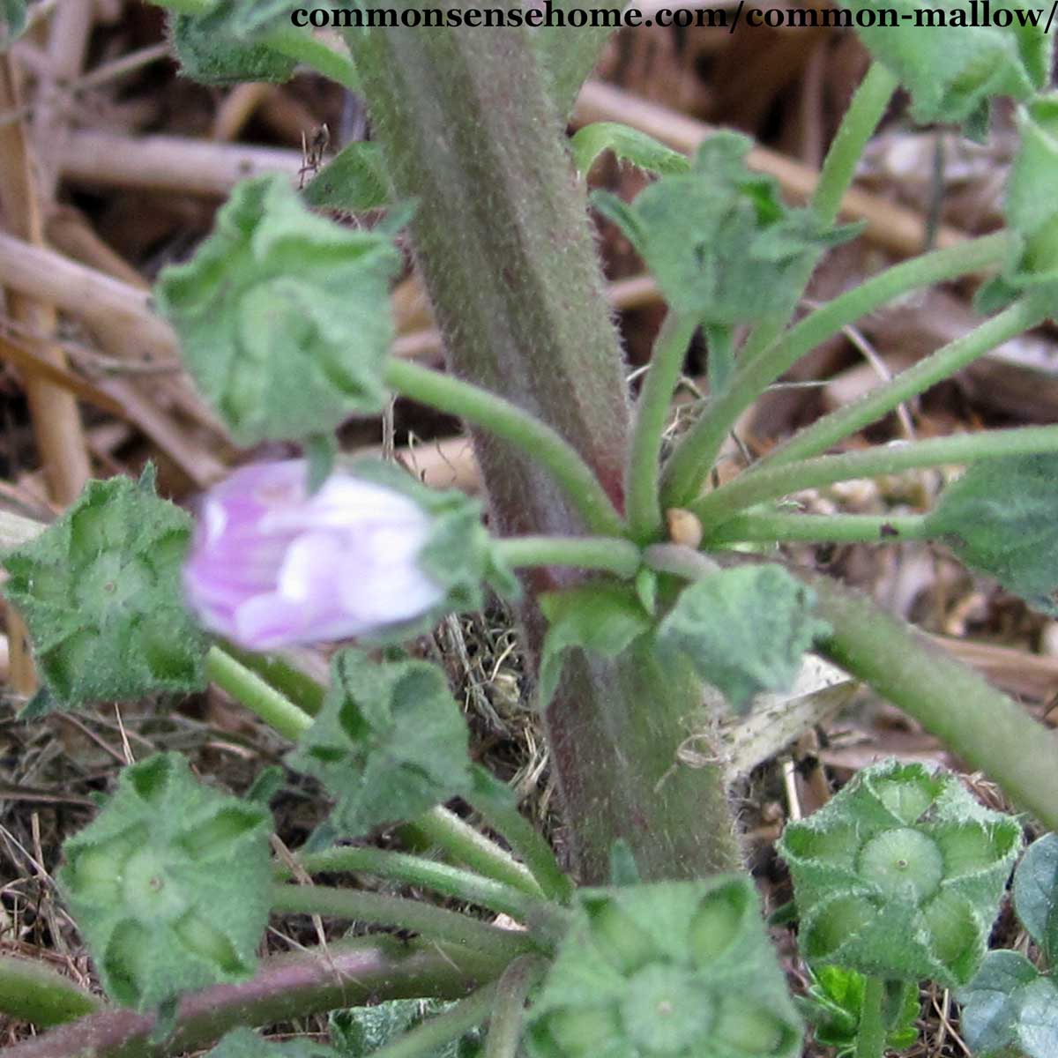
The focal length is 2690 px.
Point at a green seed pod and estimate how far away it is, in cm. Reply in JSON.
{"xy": [168, 884], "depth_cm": 9.9}
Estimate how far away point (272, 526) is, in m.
0.089
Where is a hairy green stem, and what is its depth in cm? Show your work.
Position in the image: (554, 375)
Opposite edges: (439, 0), (661, 876)
Size in pixels = √((661 − 439)² + (876 − 0)²) = 904 px
Actual size ≈ 3.6 cm
Depth = focal length × actual size ÷ size in pixels = 2690 × 3.6 ÷ 904 = 10.7 cm
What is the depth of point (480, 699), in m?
0.141
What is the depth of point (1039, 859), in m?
0.118
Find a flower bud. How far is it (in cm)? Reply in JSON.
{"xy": [330, 555], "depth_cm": 8.9}
